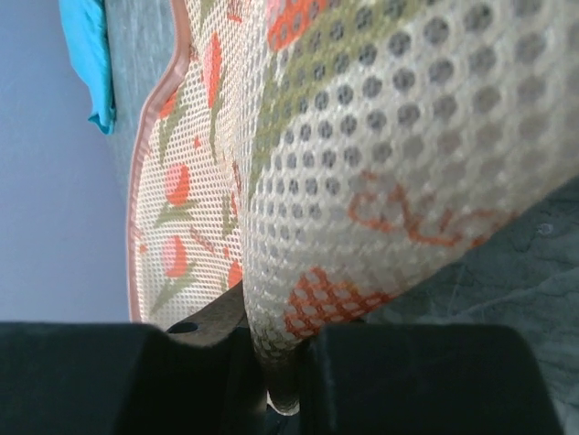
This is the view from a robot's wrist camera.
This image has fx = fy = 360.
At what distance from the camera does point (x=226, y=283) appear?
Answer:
0.18 m.
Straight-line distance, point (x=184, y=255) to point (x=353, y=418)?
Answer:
0.19 m.
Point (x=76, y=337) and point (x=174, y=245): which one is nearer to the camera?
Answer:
Point (x=76, y=337).
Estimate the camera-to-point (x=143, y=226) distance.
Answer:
0.23 m.
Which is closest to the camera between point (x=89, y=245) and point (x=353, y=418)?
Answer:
Point (x=353, y=418).
